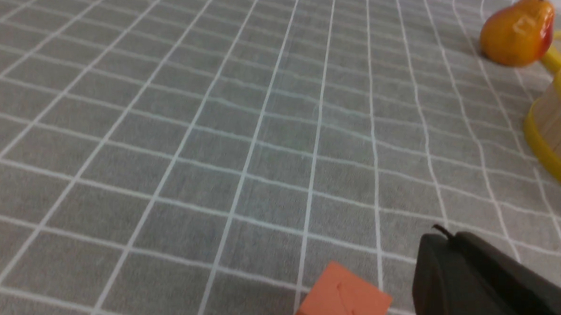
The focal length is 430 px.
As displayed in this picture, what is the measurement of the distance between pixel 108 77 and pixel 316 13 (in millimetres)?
292

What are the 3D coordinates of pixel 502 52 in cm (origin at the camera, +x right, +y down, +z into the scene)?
(27.4, -13.0, 53.1)

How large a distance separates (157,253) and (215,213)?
0.145 ft

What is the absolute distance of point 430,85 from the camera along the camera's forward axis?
18.19 inches

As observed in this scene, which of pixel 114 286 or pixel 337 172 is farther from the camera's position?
pixel 337 172

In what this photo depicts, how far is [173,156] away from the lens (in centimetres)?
29.7

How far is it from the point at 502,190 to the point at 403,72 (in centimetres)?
17.8

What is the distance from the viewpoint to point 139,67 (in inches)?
14.48

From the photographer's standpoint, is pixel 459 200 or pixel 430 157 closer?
pixel 459 200

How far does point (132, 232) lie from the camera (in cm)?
24.5

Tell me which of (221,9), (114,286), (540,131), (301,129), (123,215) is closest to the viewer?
(114,286)

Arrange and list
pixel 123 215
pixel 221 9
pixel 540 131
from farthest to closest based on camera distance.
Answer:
pixel 221 9
pixel 540 131
pixel 123 215

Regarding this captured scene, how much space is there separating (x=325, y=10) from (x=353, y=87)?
0.181 meters

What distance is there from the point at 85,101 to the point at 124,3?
0.176 meters

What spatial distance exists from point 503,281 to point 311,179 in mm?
221

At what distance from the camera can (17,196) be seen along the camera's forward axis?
0.247m

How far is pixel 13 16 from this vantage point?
38.3cm

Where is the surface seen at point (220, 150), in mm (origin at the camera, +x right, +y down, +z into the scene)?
(-44, -5, 312)

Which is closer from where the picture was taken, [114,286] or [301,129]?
[114,286]

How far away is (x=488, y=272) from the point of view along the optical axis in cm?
9.5

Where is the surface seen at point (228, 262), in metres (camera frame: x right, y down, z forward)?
(-0.030, 0.060, 0.244)

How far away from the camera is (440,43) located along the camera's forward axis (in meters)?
0.557

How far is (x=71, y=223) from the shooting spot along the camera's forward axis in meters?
0.242
